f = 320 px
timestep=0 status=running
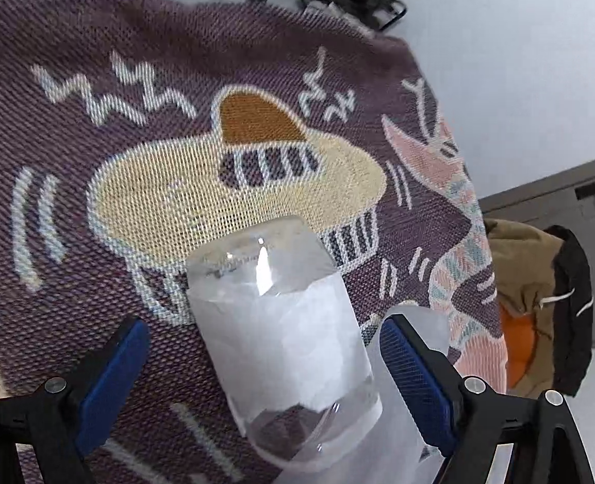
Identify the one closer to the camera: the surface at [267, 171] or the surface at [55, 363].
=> Going with the surface at [55, 363].
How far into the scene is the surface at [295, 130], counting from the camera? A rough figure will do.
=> Depth: 0.21m.
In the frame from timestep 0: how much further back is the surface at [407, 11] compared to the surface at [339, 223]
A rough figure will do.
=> The surface at [407, 11] is 1.05m farther back.
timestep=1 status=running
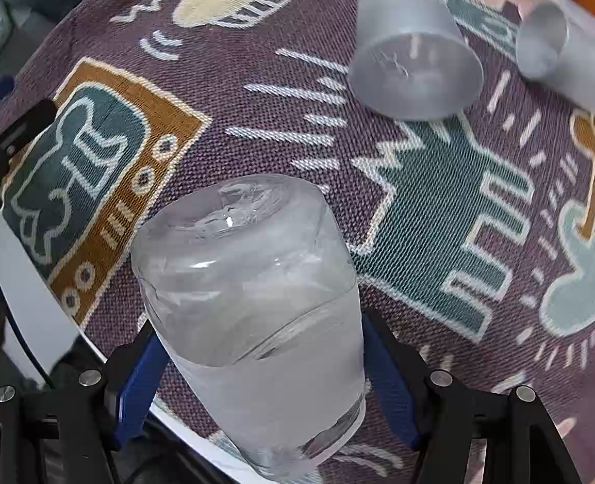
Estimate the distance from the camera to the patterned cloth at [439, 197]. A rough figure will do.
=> 0.20m from the camera.
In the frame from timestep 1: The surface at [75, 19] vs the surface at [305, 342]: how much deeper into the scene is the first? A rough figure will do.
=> by 0.12m
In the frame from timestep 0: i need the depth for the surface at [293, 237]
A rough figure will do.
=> About 0.13m.
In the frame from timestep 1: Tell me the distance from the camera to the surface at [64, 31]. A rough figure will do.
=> About 0.20m from the camera.
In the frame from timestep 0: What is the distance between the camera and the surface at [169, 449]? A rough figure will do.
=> 0.12m or so.
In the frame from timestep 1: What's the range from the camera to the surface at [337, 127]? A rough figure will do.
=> 0.21m from the camera.
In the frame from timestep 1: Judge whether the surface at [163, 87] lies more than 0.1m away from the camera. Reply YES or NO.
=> YES
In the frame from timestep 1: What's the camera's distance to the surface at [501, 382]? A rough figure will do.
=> It's about 0.18m away.
